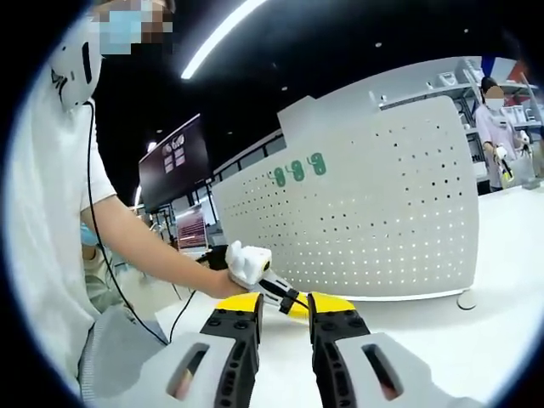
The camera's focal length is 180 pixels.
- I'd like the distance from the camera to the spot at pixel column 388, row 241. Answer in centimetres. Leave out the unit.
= 29.0
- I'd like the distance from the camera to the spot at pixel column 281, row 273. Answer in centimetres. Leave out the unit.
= 48.3
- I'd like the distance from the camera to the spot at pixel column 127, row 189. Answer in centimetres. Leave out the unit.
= 355.3
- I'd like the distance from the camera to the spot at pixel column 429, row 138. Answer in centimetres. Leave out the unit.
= 20.4
